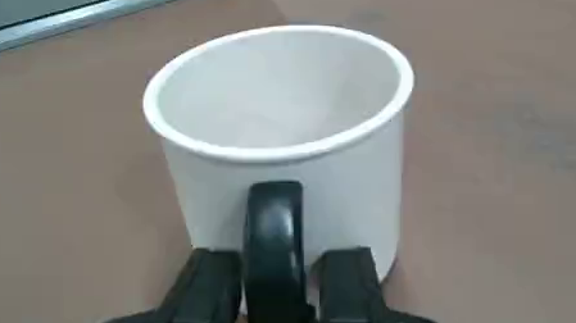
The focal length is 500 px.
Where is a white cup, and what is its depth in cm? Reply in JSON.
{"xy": [302, 104], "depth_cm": 22.7}
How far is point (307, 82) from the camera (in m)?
0.22
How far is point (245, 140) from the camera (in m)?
0.23
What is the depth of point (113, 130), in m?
0.32
